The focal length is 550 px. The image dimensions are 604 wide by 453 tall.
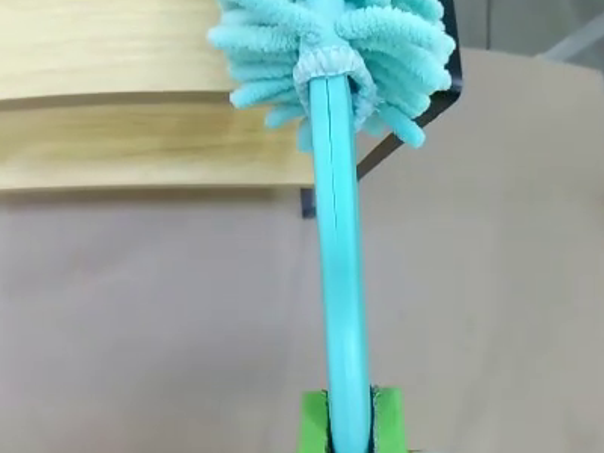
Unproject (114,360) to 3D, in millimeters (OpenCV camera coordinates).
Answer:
(-185, 129, 506)

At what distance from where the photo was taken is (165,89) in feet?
0.663

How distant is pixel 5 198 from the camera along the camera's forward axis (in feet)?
1.666

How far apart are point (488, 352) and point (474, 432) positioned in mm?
90

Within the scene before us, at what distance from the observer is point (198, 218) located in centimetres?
53.7

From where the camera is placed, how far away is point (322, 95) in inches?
5.11

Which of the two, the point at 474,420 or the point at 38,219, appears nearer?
the point at 38,219

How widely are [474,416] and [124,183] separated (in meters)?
0.434

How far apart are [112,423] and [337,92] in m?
0.474

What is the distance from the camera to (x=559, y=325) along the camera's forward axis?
0.584 meters

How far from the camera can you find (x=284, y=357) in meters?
0.532

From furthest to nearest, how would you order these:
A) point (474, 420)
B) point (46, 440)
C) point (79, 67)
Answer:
1. point (474, 420)
2. point (46, 440)
3. point (79, 67)

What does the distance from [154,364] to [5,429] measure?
7.03 inches

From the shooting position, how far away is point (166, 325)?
1.700 ft

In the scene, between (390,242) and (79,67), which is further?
(390,242)

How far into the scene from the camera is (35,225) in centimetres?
50.9

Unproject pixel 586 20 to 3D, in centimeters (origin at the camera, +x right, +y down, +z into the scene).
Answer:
(97.1, -72.8, 162.9)
